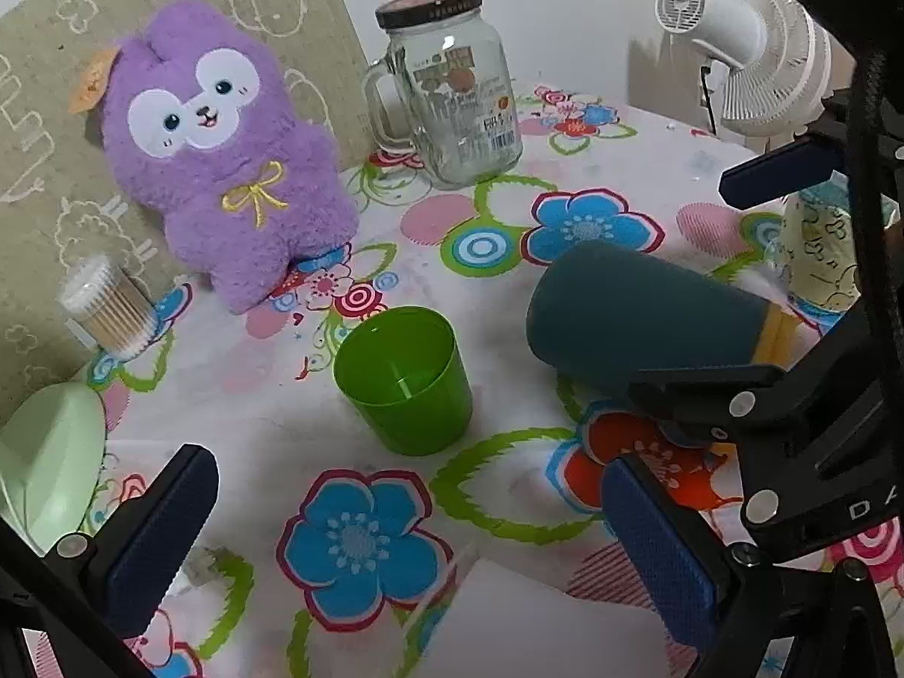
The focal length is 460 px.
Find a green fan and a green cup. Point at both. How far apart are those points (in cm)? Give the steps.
Green fan: pixel (39, 469), depth: about 23.8 cm
Green cup: pixel (400, 368), depth: about 21.8 cm
Difference in the image plane: about 27.5 cm
Depth difference = 23.8 - 21.8 = 2.0 cm
Distance = sqrt(difference in the image plane^2 + depth difference^2) = sqrt(27.5^2 + 2.0^2) = 27.6 cm
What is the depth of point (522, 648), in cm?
8.8
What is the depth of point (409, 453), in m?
0.200
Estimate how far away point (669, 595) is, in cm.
6.8
